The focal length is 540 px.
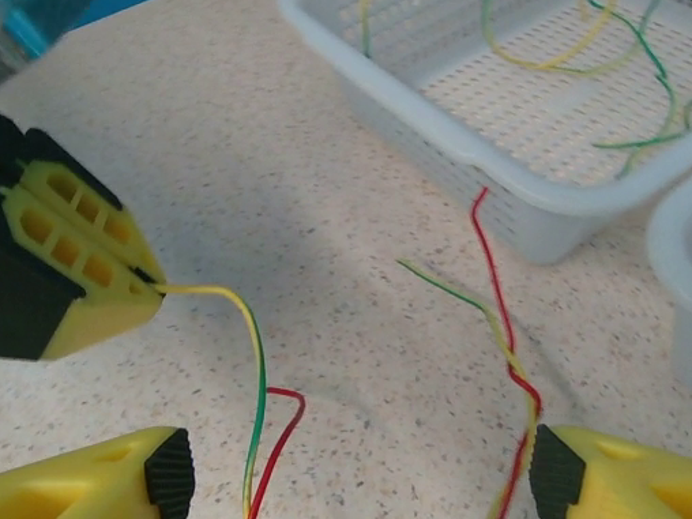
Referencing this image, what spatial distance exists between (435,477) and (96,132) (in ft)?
1.247

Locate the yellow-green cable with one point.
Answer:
[262, 373]

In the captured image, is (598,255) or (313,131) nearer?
(598,255)

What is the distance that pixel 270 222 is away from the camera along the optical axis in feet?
1.195

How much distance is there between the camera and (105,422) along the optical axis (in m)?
0.292

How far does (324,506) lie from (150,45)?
45.8 cm

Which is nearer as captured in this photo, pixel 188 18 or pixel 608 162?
pixel 608 162

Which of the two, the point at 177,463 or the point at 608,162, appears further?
the point at 608,162

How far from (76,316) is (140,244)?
0.131ft

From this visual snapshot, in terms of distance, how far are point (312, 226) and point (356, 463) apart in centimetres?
15.7

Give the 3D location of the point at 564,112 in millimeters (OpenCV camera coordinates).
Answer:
(160, -108, 385)

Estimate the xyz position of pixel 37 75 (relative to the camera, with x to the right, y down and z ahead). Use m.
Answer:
(-0.297, -0.177, 0.511)

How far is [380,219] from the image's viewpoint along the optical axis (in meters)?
0.354

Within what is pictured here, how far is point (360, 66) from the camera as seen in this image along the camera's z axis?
0.926 ft

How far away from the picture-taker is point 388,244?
0.341m

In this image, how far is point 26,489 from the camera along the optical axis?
0.236ft

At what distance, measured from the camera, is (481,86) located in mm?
415

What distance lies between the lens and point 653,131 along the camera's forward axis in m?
0.363
